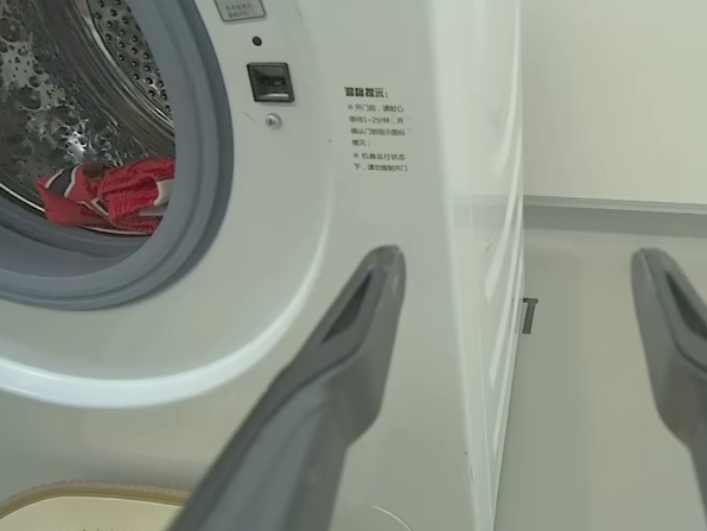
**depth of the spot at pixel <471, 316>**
~38.2 centimeters

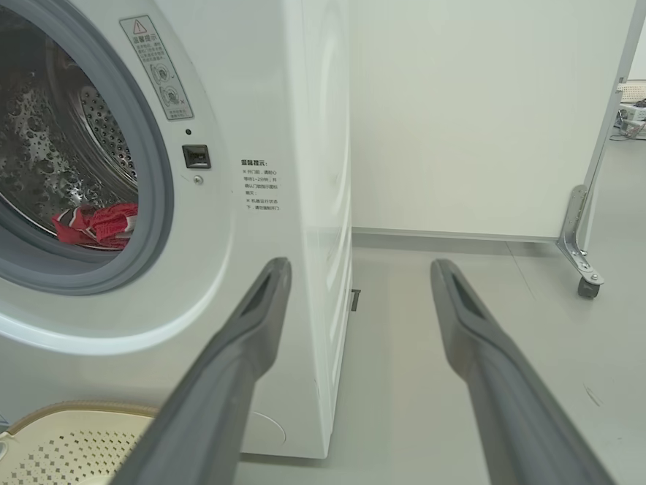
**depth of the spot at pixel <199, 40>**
~26.6 centimeters

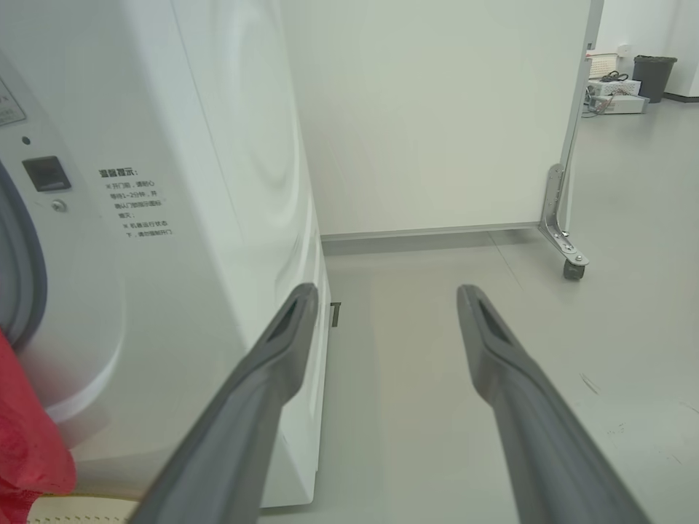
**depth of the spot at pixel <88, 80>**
~19.6 centimeters

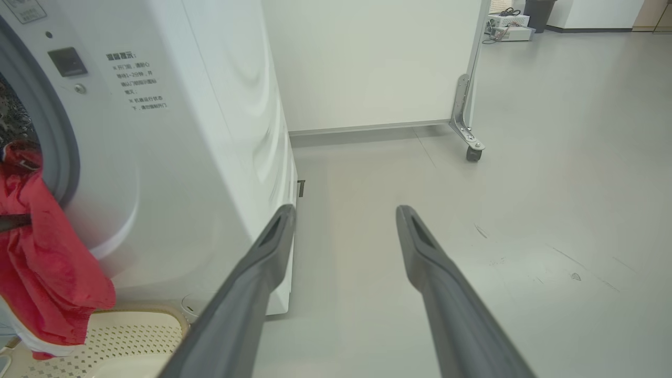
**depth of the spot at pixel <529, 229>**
~63.5 centimeters

